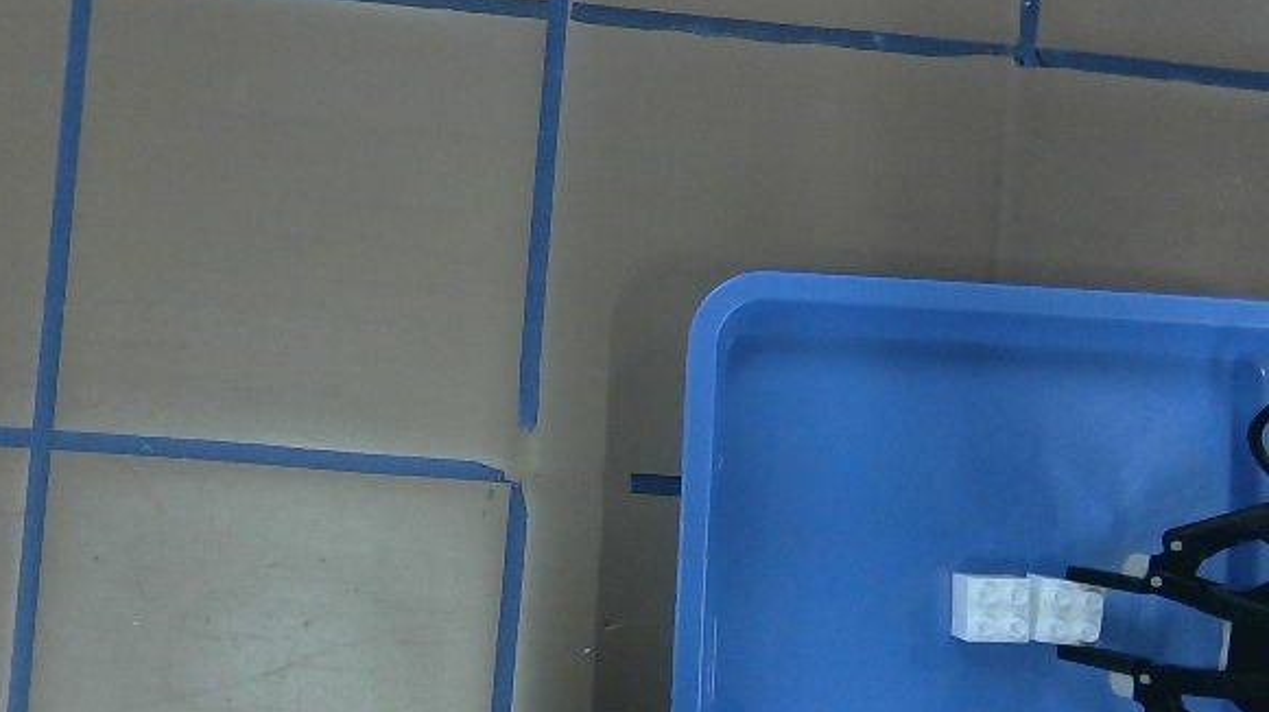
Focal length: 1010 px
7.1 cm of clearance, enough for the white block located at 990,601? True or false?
true

